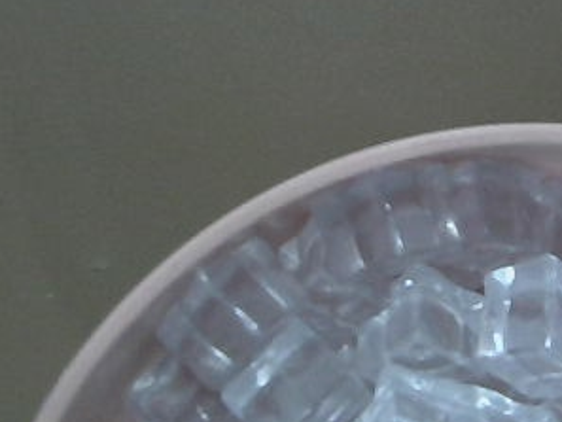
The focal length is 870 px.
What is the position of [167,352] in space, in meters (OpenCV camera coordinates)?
(-0.025, 0.031, 0.201)

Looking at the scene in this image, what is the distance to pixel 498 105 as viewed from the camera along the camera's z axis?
248 mm

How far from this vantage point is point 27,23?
0.802ft

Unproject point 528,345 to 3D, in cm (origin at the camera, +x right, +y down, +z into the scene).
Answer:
(5.6, 3.0, 19.9)

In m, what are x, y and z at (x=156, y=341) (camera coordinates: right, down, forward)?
(-0.027, 0.028, 0.200)

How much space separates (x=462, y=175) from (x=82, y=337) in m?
0.130

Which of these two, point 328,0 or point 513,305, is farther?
point 328,0

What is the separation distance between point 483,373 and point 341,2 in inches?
4.25

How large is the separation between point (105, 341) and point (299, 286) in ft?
0.168

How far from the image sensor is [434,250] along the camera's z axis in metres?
0.196

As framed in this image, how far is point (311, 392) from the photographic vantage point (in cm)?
20.0

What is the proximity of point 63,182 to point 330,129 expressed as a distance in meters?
0.077

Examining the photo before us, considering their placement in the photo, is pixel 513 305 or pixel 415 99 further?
pixel 415 99

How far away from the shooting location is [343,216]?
0.192 metres

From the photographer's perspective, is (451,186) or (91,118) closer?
(451,186)

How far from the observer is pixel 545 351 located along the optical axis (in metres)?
0.199

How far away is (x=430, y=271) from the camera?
198 mm

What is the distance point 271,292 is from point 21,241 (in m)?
0.091

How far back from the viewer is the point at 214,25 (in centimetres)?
24.4

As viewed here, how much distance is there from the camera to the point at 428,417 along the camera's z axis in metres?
0.200

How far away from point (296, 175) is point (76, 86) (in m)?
0.067
